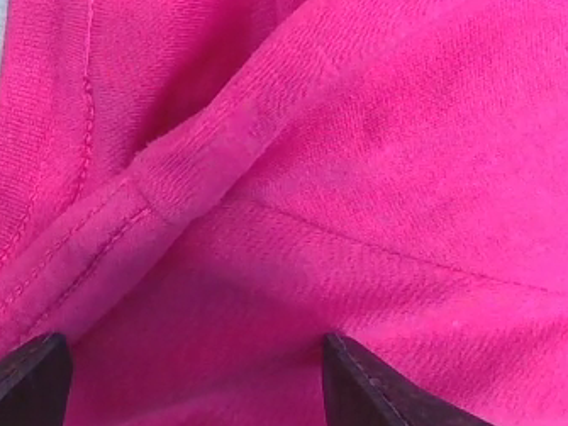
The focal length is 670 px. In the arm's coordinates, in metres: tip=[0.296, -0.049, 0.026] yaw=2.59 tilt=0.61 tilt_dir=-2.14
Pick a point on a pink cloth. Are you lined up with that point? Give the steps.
Pink cloth: at (424, 109)
Spot straight below the gripper: (194, 348)
Gap right in the image ≈ 0.047 m
Gap up in the image ≈ 0.052 m
Image right, in the arm's axes = (cos(yaw), sin(yaw)) = (cos(2.59), sin(2.59)) = (-0.852, 0.524)
Image up, in the arm's axes = (-sin(yaw), cos(yaw)) = (-0.524, -0.852)
Move = gap right × image right + gap up × image up = 0.047 × (-0.852, 0.524) + 0.052 × (-0.524, -0.852) = (-0.067, -0.020) m
Goal = tip + move = (0.296, -0.049) + (-0.067, -0.020) = (0.229, -0.069) m
Distance to move = √((-0.067)² + (-0.020)²) = 0.070 m
Lined up (within 0.02 m)? 0.070 ≥ 0.02, so no
